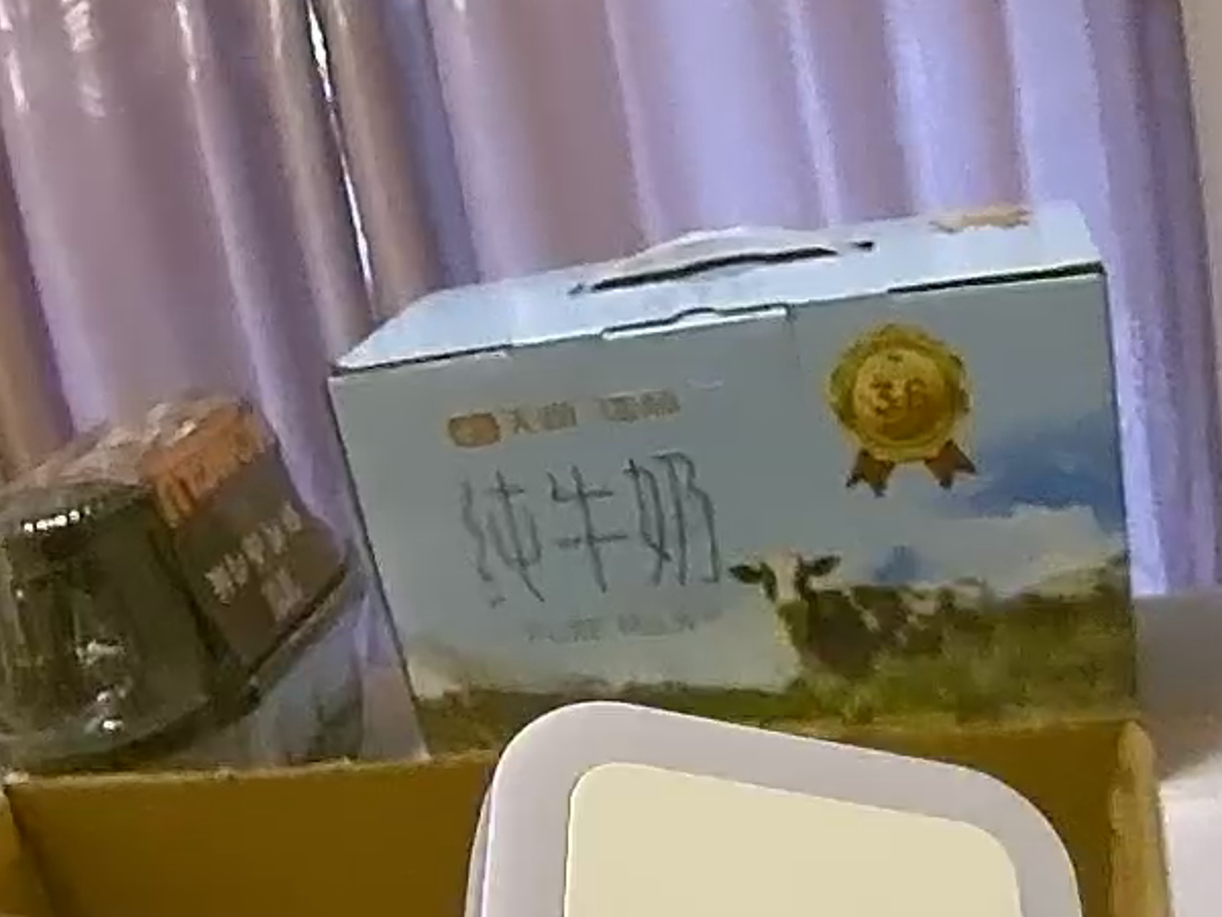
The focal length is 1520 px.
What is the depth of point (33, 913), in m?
0.423
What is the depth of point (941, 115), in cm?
138.6
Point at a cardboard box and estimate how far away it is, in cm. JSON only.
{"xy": [742, 473], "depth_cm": 52.0}
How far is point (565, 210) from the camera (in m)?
1.470
